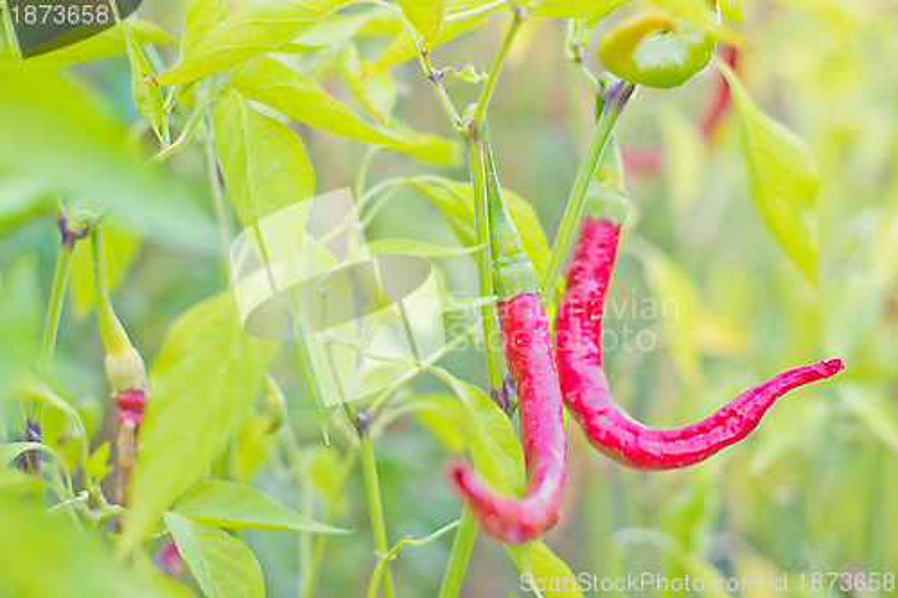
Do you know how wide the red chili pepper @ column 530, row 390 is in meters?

0.012 meters

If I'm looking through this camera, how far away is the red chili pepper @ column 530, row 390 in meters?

0.422 meters

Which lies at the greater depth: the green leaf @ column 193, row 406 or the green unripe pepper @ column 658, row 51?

the green unripe pepper

